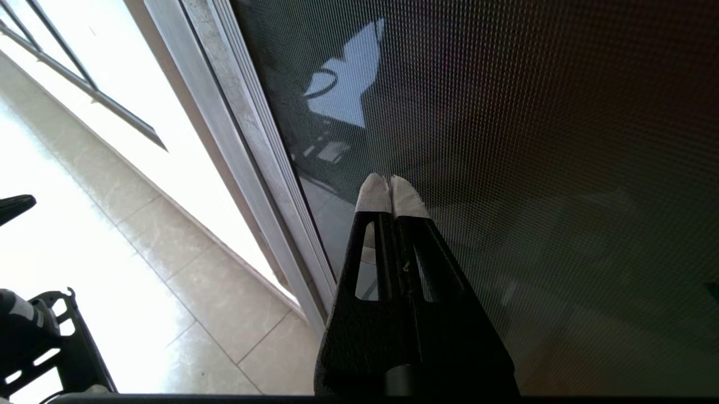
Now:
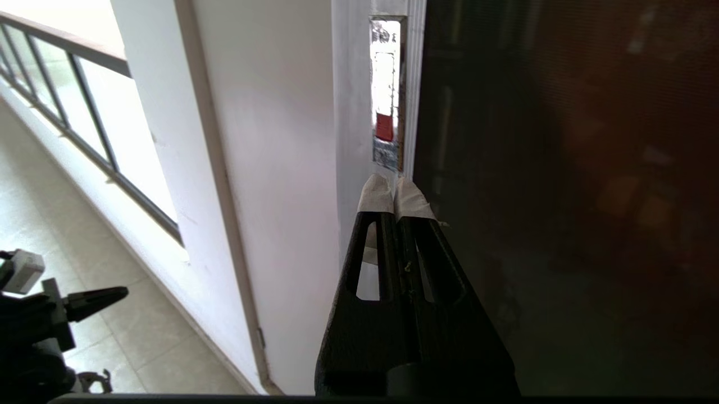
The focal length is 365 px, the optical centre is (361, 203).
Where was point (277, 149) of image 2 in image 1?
out of view
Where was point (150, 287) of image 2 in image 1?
[164, 204]
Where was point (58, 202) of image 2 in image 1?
[62, 134]
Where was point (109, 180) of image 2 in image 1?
[93, 101]
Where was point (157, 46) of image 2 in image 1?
out of view
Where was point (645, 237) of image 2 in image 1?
out of view
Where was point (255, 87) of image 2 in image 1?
out of view
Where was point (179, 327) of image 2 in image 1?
[198, 239]
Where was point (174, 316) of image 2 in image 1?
[192, 228]
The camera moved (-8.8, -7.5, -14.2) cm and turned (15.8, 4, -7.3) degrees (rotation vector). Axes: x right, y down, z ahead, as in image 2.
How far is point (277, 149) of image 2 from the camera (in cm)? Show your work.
In image 1: out of view, so can't triangulate
Depth by eye ≈ 67.9 cm
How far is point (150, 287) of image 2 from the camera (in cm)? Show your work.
In image 1: (164, 204)
Lens distortion: small
Without the rotation = (164, 204) rotated by (-15.8, -4, 7.3) degrees = (118, 280)
Disparity in x = 118 − 150 = -32 px
Pixels from centre = 118 − 361 = -243 px
Depth = (focal length × move right − pixels from centre × move ahead) ÷ disparity = (365 × (-8.8) − (-243) × (-14.2)) ÷ (-32) = (-3212 − 3450.6) ÷ (-32) = -6662.6 ÷ (-32) = 208.2 cm
